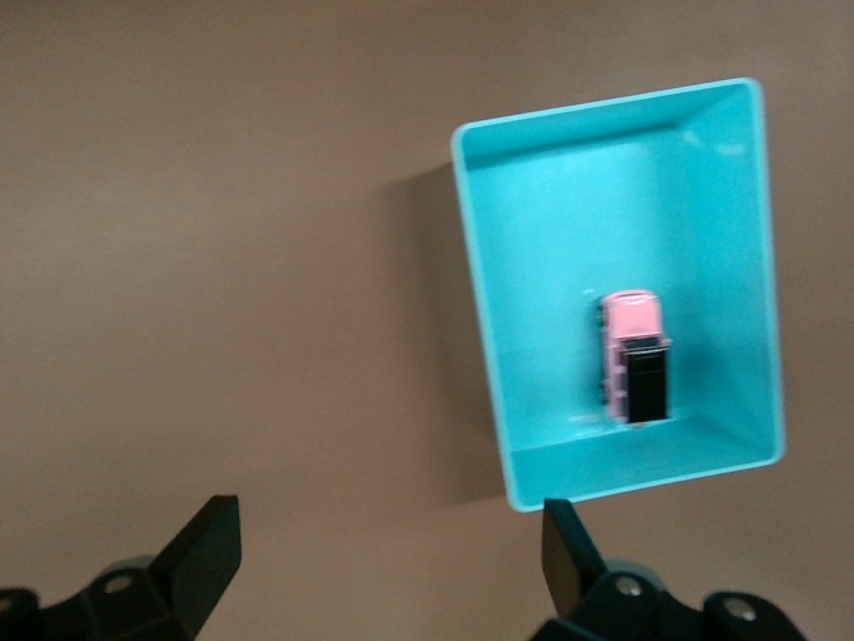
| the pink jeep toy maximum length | 126 mm |
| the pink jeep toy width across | 57 mm |
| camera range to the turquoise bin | 499 mm |
